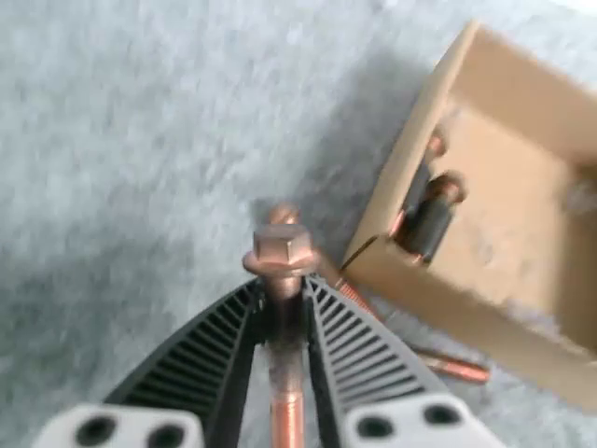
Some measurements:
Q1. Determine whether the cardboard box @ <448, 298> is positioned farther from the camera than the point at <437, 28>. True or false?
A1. False

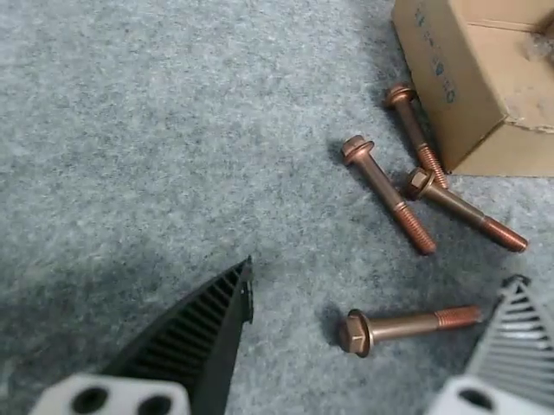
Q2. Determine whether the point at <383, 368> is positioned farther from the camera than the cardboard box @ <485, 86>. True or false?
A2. False

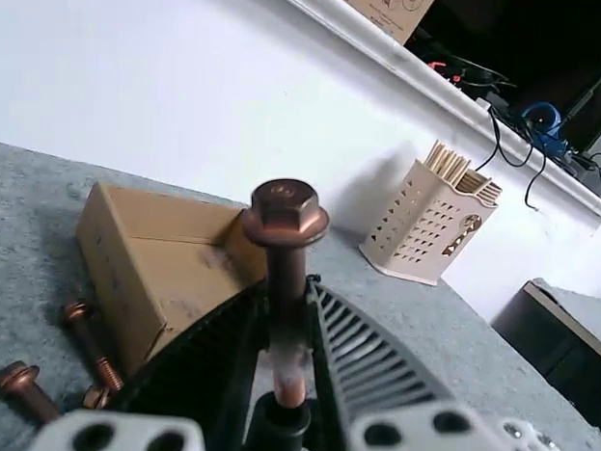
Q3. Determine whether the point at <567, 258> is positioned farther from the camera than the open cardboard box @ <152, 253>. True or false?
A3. True

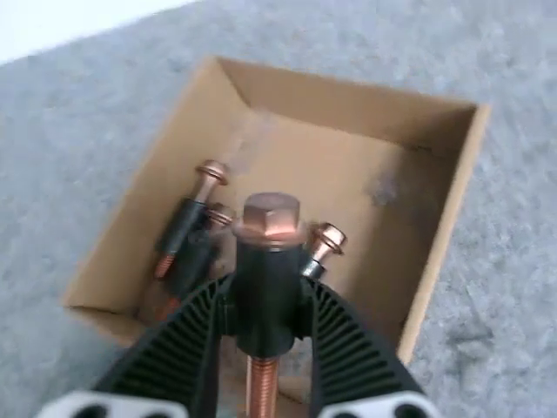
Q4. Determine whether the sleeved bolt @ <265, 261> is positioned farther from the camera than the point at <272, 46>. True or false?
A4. False

